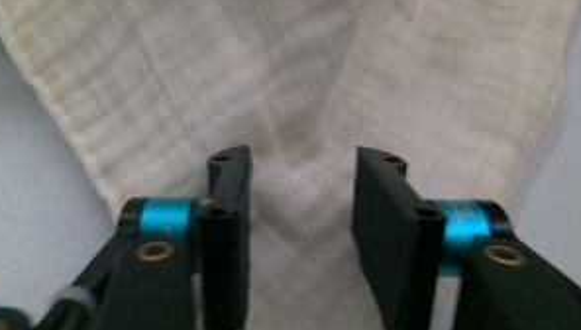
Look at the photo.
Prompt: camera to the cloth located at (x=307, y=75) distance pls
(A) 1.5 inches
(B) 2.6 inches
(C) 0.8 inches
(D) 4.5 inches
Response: D

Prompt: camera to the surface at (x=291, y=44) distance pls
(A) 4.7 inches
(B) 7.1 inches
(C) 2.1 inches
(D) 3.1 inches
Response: A

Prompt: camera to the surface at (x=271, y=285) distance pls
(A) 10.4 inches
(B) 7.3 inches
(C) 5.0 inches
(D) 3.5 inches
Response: D

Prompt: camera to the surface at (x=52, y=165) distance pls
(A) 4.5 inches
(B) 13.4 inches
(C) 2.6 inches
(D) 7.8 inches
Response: A

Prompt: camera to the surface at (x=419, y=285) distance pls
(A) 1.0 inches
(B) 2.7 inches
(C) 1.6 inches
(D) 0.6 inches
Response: B

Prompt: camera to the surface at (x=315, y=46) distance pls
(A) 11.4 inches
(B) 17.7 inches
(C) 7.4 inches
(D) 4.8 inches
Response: D

